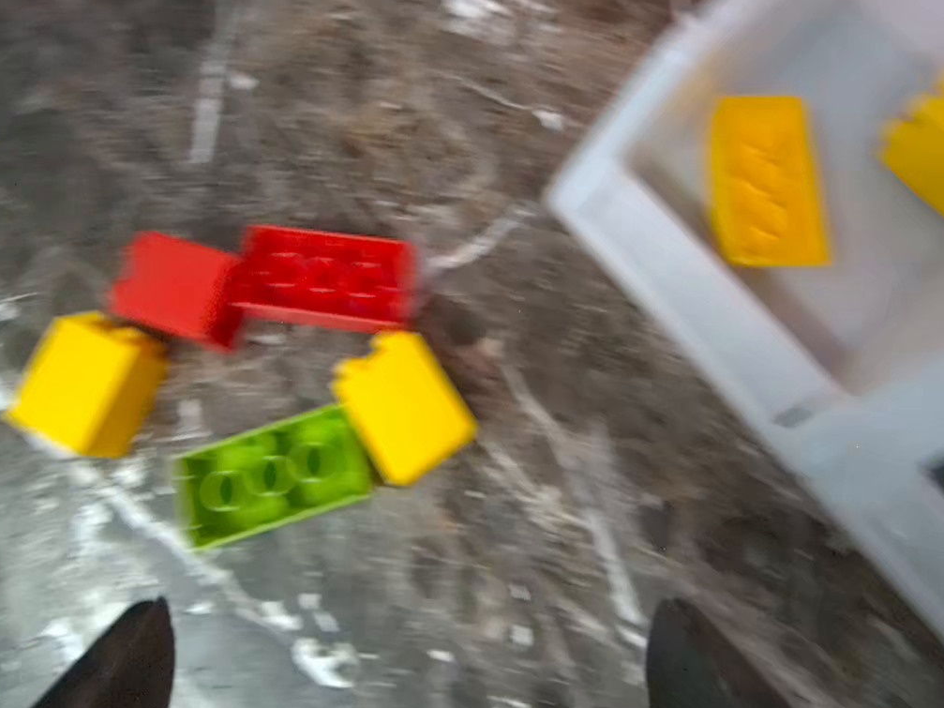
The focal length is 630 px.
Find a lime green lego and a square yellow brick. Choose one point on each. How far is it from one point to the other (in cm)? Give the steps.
Lime green lego: at (271, 477), depth ~ 22.8 cm
Square yellow brick: at (96, 372), depth ~ 22.8 cm
Gap across the image ~ 7.3 cm
Depth gap = 22.8 - 22.8 = 0.0 cm
Straight-line distance = sqrt(gap across the image**2 + depth gap**2) = sqrt(7.3**2 + 0.0**2) = 7.3 cm
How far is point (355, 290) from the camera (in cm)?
24.3
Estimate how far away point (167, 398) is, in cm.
25.6
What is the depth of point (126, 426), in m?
0.243
